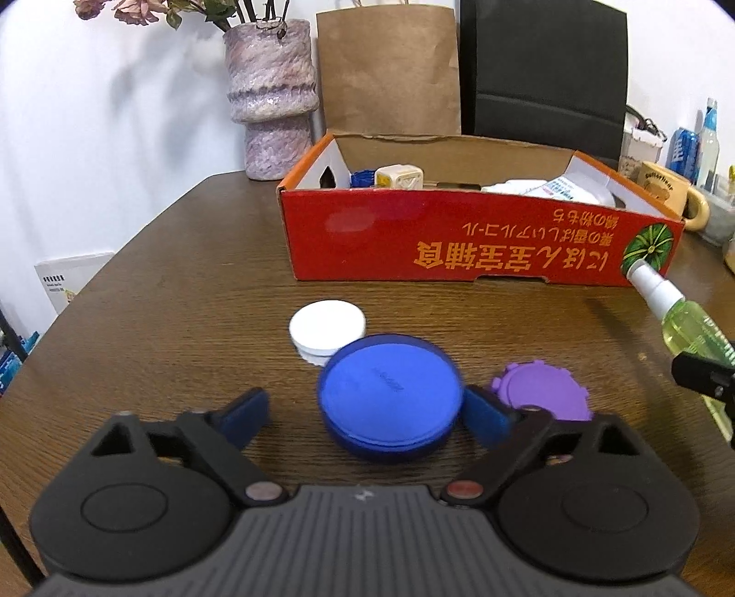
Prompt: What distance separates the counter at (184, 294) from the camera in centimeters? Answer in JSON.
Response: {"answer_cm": 24.4}

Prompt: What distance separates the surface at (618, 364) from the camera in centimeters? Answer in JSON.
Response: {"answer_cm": 17.0}

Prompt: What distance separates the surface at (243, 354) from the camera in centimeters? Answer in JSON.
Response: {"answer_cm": 19.2}

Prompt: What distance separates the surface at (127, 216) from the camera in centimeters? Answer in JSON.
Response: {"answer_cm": 61.8}

